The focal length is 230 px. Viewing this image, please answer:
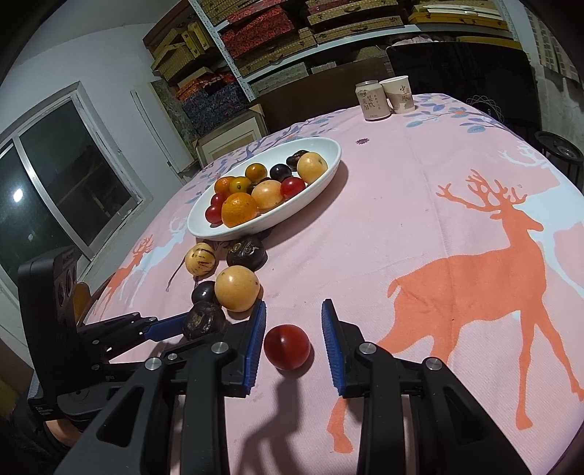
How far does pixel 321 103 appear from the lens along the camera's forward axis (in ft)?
3.769

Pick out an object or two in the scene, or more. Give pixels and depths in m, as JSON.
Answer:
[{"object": "red cherry tomato", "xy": [287, 347], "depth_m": 0.125}, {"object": "drink can", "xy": [372, 99], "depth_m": 0.387}, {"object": "white oval plate", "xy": [321, 146], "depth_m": 0.340}, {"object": "paper cup", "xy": [399, 94], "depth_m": 0.366}]

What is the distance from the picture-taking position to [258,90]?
1.221 m

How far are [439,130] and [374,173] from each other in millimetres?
170

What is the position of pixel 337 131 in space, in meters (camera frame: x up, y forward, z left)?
(0.264, 0.448, -0.098)

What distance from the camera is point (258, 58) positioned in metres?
1.004

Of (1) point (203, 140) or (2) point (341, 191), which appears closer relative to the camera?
(2) point (341, 191)

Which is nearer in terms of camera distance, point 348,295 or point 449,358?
point 449,358

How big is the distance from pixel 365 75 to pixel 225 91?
3.238 feet

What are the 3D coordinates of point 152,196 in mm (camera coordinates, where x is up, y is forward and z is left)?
(372, 1323, 993)

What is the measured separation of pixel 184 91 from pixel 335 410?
2042mm

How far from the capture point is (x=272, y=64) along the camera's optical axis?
3.412ft

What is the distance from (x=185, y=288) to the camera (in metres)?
0.261

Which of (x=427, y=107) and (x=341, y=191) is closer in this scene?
(x=341, y=191)

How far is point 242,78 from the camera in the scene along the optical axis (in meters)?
1.146

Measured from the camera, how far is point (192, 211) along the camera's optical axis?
1.139ft

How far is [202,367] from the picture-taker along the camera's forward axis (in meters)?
0.065

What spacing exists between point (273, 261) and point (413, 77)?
1254 millimetres
